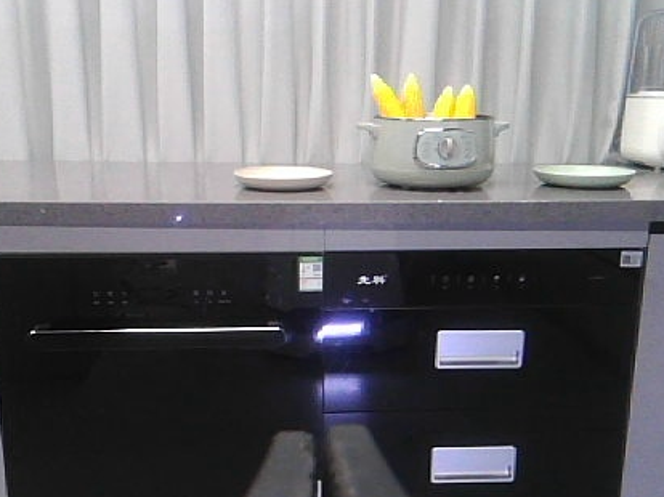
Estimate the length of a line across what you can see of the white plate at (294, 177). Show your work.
Actual size ~ 17.6 cm
Opposite edges: (236, 177), (329, 177)
Apparent size = 329 - 236 = 93 px
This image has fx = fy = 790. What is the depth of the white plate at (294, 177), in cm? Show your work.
Depth = focal length * actual size / apparent size = 790 * 17.6 / 93 = 149.5 cm
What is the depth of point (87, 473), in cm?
146.2
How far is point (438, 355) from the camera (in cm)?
146.6
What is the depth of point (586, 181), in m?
1.52
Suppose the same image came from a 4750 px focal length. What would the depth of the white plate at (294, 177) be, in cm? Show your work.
Depth = focal length * actual size / apparent size = 4750 * 17.6 / 93 = 898.9 cm
